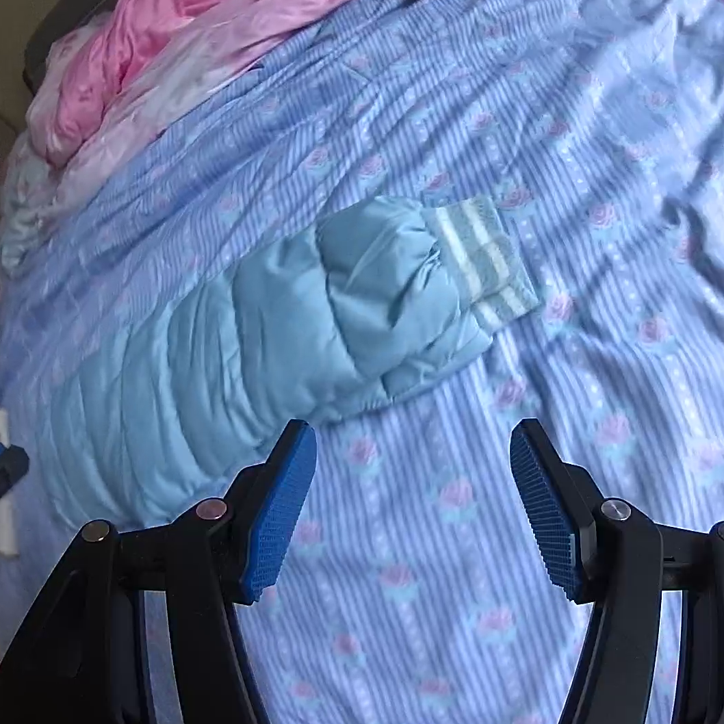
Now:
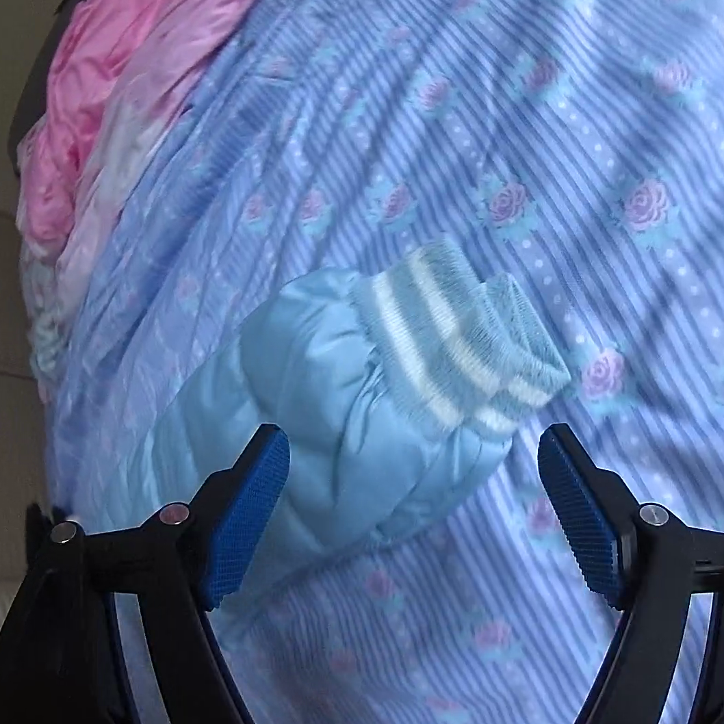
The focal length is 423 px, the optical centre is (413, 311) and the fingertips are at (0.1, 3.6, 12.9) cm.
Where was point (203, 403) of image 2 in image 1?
[269, 269]
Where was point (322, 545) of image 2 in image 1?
[358, 372]
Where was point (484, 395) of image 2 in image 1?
[497, 282]
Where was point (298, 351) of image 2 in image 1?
[390, 229]
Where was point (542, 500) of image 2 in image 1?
[507, 385]
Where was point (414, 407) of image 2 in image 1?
[458, 275]
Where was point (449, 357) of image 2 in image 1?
[484, 253]
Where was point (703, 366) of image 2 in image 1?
[622, 312]
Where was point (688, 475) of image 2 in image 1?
[608, 375]
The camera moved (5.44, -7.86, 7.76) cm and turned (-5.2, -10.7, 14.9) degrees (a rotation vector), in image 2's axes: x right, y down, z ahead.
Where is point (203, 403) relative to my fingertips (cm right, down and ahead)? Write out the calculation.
In image 1: (269, 269)
Lens distortion: too large to triangulate
Depth ≈ 18.9 cm
Right of the camera ≈ -10.5 cm
Down from the camera ≈ 4.6 cm
From the fingertips = (right, down, depth) − fingertips = (-10.5, 4.6, 18.9) − (0.1, 3.6, 12.9) = (-10.6, 1.0, 6.0) cm
Between the fingers? no
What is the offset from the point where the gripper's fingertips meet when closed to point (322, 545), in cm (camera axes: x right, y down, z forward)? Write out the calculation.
In image 1: (358, 372)
Lens distortion: too large to triangulate
Depth ≈ 14.8 cm
Right of the camera ≈ -3.7 cm
Down from the camera ≈ 9.4 cm
From the fingertips = (right, down, depth) − fingertips = (-3.7, 9.4, 14.8) − (0.1, 3.6, 12.9) = (-3.8, 5.8, 1.9) cm
Between the fingers? no
